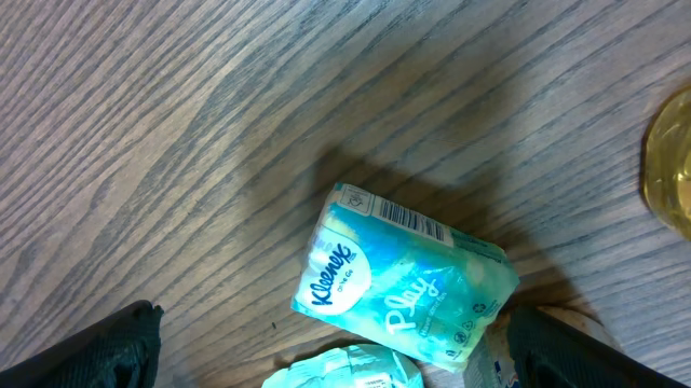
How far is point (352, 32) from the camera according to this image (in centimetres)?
12.3

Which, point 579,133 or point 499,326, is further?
point 499,326

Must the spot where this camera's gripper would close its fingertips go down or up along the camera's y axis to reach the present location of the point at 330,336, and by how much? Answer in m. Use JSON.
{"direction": "down", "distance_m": 0.040}

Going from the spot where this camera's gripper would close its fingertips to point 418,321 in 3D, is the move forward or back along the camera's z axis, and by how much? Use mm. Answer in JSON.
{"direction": "forward", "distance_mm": 38}

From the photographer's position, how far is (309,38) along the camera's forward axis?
126 mm

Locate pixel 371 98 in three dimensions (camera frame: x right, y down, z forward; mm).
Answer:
(11, -35, 131)

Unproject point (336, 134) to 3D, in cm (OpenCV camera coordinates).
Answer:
(-0.2, -2.3, 13.8)

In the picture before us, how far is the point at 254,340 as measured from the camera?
0.621ft

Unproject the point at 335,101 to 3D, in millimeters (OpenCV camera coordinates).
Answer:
(-3, -35, 134)

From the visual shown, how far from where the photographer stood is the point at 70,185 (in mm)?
169

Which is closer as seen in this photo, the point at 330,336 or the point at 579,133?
the point at 579,133

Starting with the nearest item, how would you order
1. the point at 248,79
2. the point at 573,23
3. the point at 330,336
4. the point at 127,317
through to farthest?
the point at 127,317 → the point at 573,23 → the point at 248,79 → the point at 330,336

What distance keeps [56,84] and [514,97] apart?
18.6 cm

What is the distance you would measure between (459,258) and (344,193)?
0.156 feet

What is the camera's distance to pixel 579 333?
0.07m

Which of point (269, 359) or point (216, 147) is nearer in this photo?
point (216, 147)

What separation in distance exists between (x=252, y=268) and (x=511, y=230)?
0.12 metres

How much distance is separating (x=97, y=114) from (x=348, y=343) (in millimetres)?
159

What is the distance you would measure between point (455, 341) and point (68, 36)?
195 millimetres

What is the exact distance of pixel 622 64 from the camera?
0.12 meters

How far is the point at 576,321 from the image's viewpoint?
5.71 inches

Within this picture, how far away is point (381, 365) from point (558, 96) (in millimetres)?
136

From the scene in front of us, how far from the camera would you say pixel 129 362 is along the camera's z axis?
0.269 ft

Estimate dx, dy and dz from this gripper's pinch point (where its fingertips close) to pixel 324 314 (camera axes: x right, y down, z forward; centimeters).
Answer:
(-0.7, 1.4, 4.4)

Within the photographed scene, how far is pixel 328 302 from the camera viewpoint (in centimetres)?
13.6

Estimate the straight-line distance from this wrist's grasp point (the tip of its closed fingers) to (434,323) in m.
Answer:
0.05

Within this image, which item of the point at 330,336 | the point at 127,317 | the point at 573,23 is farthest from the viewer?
the point at 330,336
